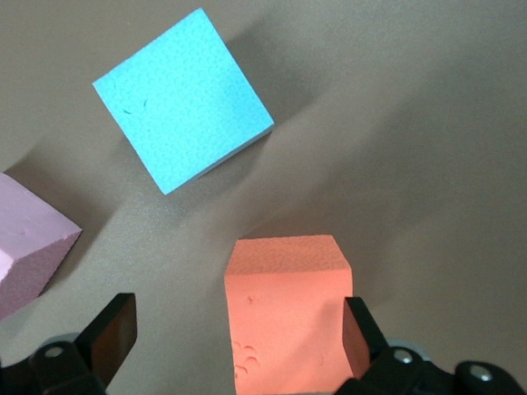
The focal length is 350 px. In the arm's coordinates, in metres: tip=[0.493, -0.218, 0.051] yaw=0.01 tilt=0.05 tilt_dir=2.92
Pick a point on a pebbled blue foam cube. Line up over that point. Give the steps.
Pebbled blue foam cube: at (181, 100)
Going straight down, the gripper lands at: (240, 314)
Offset right in the image: about -0.022 m
Offset up in the image: about 0.099 m
Image right, in the arm's axes = (cos(yaw), sin(yaw)) = (cos(0.01), sin(0.01)) = (1.000, 0.010)
Image up, in the arm's axes = (-sin(yaw), cos(yaw)) = (-0.010, 1.000)
Move = offset right * image right + offset up * image up = -0.022 * (1.000, 0.010) + 0.099 * (-0.010, 1.000) = (-0.023, 0.099) m
Target = tip + move = (0.493, -0.218) + (-0.023, 0.099) = (0.470, -0.119) m
Length of the move = sqrt((-0.023)^2 + 0.099^2) = 0.102 m
Lined up before the move (within 0.02 m)? 0.102 >= 0.02, so no
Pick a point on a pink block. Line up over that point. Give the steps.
Pink block: at (20, 238)
Going straight down, the gripper lands at: (240, 314)
Offset right in the image: about -0.115 m
Offset up in the image: about 0.034 m
Image right, in the arm's axes = (cos(yaw), sin(yaw)) = (cos(0.01), sin(0.01)) = (1.000, 0.010)
Image up, in the arm's axes = (-sin(yaw), cos(yaw)) = (-0.010, 1.000)
Move = offset right * image right + offset up * image up = -0.115 * (1.000, 0.010) + 0.034 * (-0.010, 1.000) = (-0.115, 0.033) m
Target = tip + move = (0.493, -0.218) + (-0.115, 0.033) = (0.378, -0.185) m
Length of the move = sqrt((-0.115)^2 + 0.033^2) = 0.120 m
Lined up before the move (within 0.02 m)? 0.120 >= 0.02, so no
